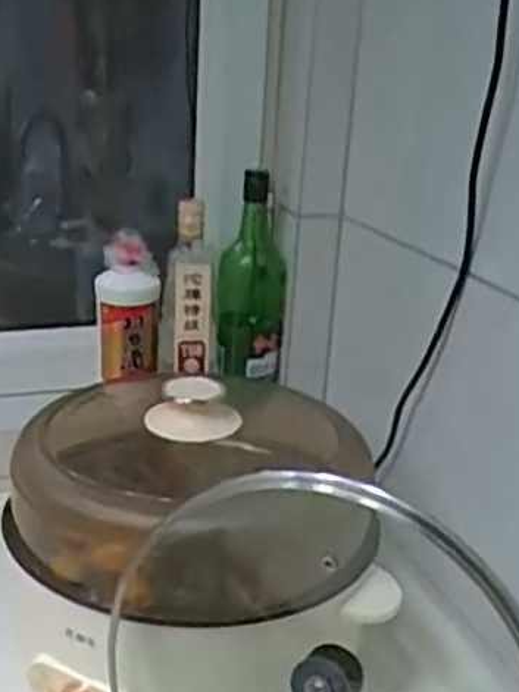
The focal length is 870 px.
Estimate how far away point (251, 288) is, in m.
1.025
